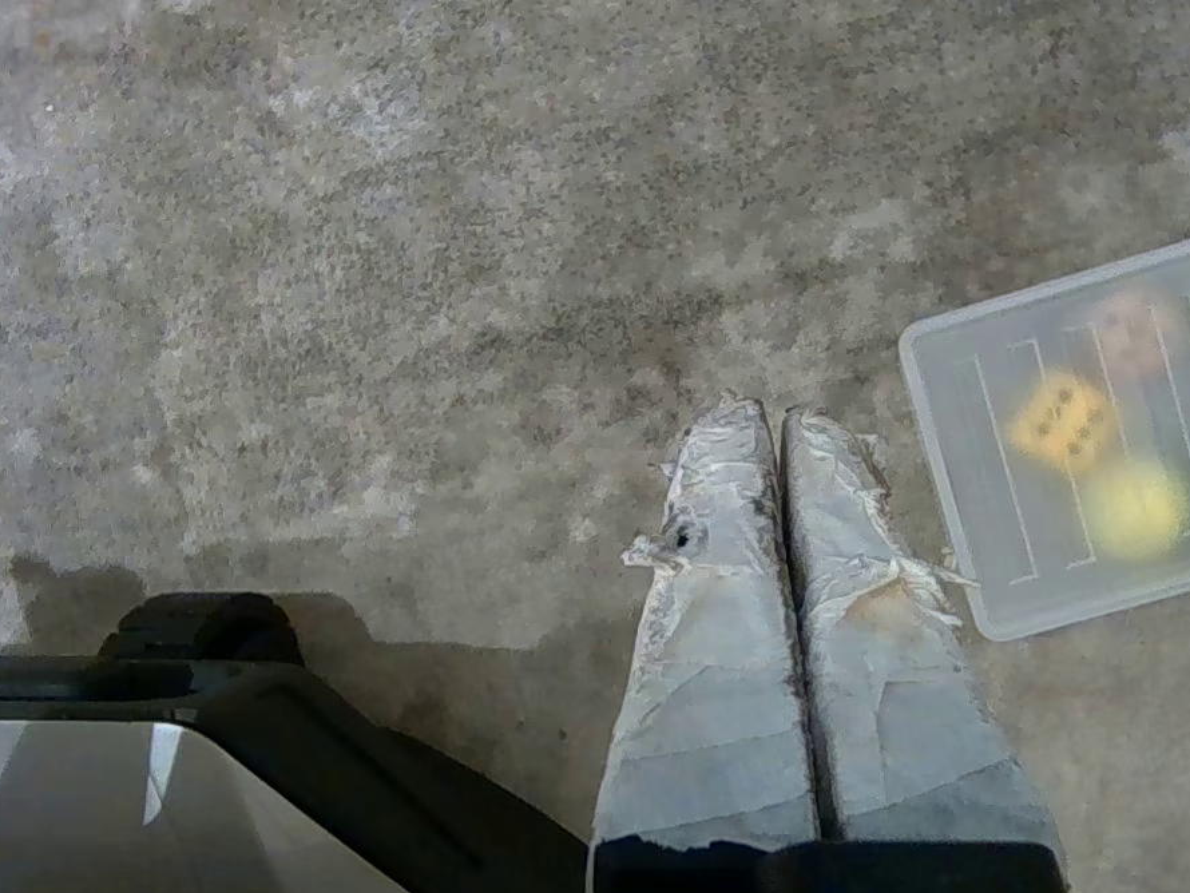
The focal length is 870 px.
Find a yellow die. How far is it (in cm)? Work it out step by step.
Pixel: (1062, 432)
Opposite edges: (1041, 460), (1092, 386)
Span in pixels = sqrt((1092 - 1041)^2 + (460 - 386)^2) = 90 px
Real span ≈ 5.1 cm
Depth = focal length * real span / span in pixels = 870 * 5.1 / 90 = 49.3 cm
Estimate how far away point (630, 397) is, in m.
0.565
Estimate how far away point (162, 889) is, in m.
0.336
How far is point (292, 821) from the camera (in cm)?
33.7
